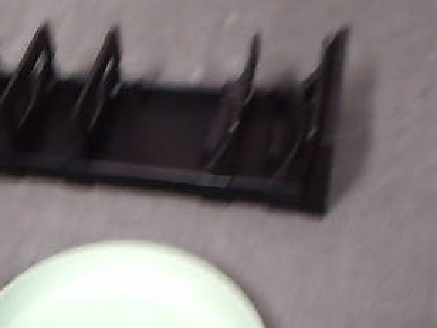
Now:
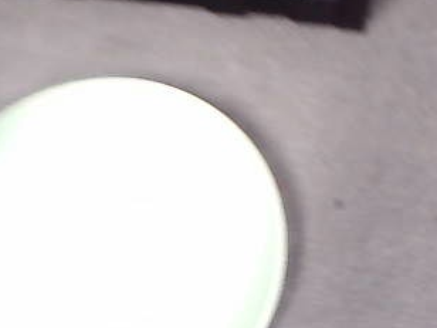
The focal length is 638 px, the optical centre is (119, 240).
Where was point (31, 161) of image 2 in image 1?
[50, 312]
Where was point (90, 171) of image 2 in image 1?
[101, 321]
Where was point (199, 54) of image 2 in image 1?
[193, 231]
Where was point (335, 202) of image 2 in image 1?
out of view
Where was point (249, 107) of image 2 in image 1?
[236, 271]
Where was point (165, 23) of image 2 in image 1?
[165, 208]
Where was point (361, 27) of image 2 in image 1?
[323, 213]
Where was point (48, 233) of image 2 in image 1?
out of view
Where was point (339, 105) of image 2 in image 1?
[311, 271]
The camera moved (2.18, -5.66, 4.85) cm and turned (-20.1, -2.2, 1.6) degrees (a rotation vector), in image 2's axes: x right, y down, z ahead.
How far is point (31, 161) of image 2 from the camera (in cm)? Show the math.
Same point in image 1: (50, 312)
Lens distortion: small
With the camera's turn undone = (50, 312) rotated by (20.1, 2.2, -1.6) degrees = (73, 87)
Disparity in y = 87 - 161 = -74 px
Pixels from centre = 87 - 240 = -153 px
Depth = (focal length × move down - pixels from centre × move ahead) / disparity = (638 × (-5.66) - (-153) × 4.85) / (-74) = (-3611.08 - (-742.05)) / (-74) = -2869.03 / (-74) = 38.8 cm
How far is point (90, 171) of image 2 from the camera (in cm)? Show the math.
Same point in image 1: (101, 321)
Lens distortion: small
With the camera's turn undone = (101, 321) rotated by (20.1, 2.2, -1.6) degrees = (125, 94)
Disparity in y = 94 - 171 = -77 px
Pixels from centre = 94 - 240 = -146 px
Depth = (focal length × move down - pixels from centre × move ahead) / disparity = (638 × (-5.66) - (-146) × 4.85) / (-77) = (-3611.08 - (-708.1)) / (-77) = -2902.98 / (-77) = 37.7 cm
